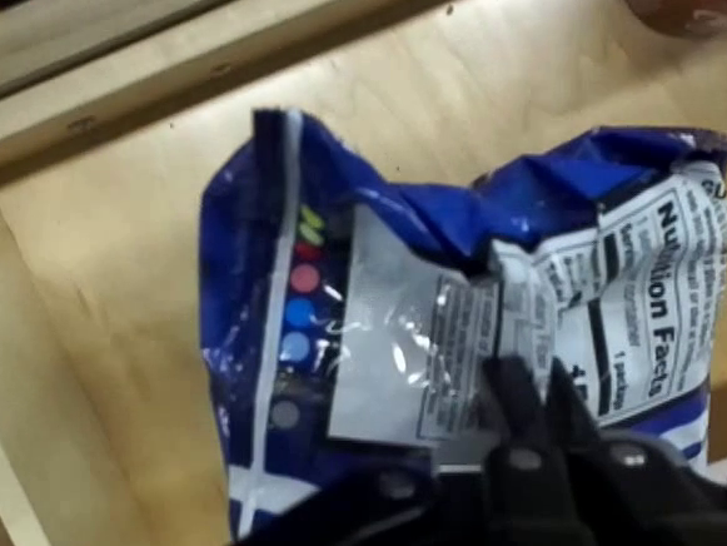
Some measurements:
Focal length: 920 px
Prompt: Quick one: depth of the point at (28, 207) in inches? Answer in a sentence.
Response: The camera is separated from the point at (28, 207) by 16.3 inches.

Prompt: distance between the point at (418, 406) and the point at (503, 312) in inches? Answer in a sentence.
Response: The 3D distance between the point at (418, 406) and the point at (503, 312) comes to 0.9 inches.

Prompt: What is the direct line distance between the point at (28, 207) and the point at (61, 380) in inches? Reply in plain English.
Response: Straight-line distance, the point at (28, 207) to the point at (61, 380): 3.1 inches.

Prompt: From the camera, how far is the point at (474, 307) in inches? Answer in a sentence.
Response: The point at (474, 307) sits 6.5 inches from the camera.

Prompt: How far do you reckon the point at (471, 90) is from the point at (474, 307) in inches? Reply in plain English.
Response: Straight-line distance, the point at (471, 90) to the point at (474, 307): 9.7 inches.

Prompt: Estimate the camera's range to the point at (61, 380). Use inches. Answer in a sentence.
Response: The camera is separated from the point at (61, 380) by 16.1 inches.

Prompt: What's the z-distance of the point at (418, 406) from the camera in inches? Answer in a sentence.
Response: The depth of the point at (418, 406) is 6.7 inches.

